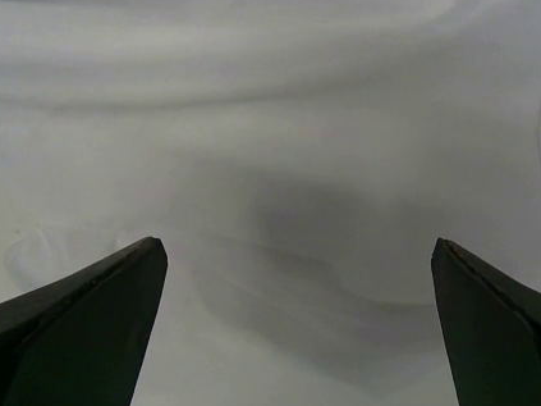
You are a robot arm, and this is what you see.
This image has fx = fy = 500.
What's the along-axis gap between the gripper tips and the white cloth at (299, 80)?
1) 122 mm
2) 79 mm
2

